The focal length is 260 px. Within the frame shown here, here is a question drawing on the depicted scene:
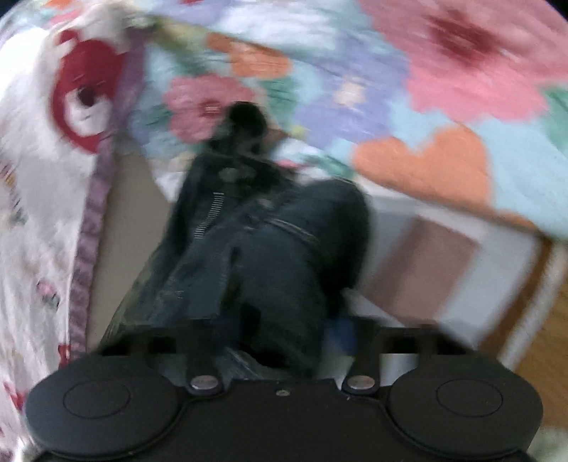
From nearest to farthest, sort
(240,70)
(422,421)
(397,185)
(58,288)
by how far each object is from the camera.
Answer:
1. (422,421)
2. (397,185)
3. (240,70)
4. (58,288)

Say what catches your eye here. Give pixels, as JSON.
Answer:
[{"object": "jeans", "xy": [284, 248]}]

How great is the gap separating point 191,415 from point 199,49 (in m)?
0.474

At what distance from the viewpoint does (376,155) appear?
18.6 cm

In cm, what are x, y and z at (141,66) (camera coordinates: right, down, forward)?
(-23.4, -29.8, 31.4)

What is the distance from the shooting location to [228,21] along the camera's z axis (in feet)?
0.745

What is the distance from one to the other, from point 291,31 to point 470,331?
0.308 m

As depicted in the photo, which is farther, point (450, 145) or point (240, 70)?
point (240, 70)

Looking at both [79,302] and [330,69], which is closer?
[330,69]

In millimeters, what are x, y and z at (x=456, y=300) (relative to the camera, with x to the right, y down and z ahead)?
(98, 31, 124)

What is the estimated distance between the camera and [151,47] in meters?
0.305

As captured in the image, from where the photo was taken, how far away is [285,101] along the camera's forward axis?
0.302 metres

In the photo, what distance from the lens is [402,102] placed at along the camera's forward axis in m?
0.169

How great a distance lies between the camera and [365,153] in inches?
7.70

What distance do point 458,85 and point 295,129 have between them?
0.648 ft

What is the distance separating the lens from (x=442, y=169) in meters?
0.139

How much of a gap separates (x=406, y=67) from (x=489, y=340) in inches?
8.00

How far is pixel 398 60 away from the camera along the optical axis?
0.534 ft
